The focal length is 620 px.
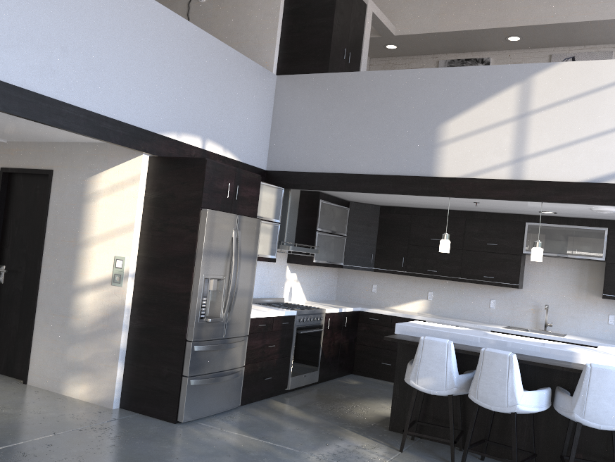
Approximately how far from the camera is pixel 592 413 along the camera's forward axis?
439cm

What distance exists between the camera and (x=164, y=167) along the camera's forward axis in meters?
5.32

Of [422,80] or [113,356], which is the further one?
[422,80]

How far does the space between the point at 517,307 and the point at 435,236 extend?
1.35 m

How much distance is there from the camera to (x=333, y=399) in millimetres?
6597

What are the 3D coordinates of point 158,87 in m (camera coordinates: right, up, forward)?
(-1.30, 1.25, 5.43)

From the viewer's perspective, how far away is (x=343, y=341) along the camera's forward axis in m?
7.82

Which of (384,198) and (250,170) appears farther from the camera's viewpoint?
(384,198)

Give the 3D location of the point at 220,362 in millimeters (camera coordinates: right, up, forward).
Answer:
(-757, -1142, 5403)

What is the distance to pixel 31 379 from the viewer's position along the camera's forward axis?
5.73m

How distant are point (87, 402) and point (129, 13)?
3.30 meters

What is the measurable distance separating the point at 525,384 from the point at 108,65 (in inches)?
166

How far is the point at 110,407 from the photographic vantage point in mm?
5264

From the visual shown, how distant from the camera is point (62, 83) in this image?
452 centimetres

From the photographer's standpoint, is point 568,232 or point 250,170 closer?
point 250,170

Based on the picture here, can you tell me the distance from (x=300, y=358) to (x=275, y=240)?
132 centimetres

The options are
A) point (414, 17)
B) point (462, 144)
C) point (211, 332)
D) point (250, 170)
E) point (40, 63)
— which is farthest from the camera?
point (414, 17)

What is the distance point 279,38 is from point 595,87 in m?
3.44

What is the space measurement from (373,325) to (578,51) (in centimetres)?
447

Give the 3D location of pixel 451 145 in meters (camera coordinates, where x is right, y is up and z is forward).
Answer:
(1.41, 0.84, 6.17)

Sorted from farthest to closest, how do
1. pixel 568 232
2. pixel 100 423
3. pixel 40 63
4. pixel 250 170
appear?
pixel 568 232, pixel 250 170, pixel 100 423, pixel 40 63

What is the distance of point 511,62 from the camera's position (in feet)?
28.5

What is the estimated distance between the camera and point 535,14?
777cm
